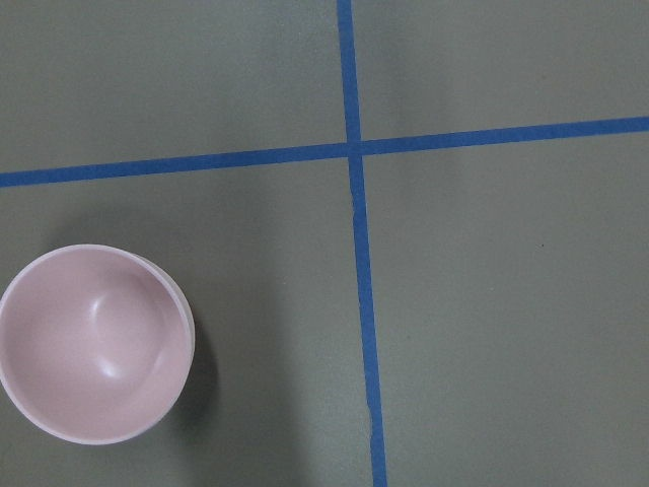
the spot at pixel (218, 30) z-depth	328 millimeters
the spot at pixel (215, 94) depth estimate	330 millimeters
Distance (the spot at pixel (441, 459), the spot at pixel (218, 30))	345 millimeters
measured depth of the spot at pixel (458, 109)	328 millimeters
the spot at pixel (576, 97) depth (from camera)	326 millimeters
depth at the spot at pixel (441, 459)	339 millimeters
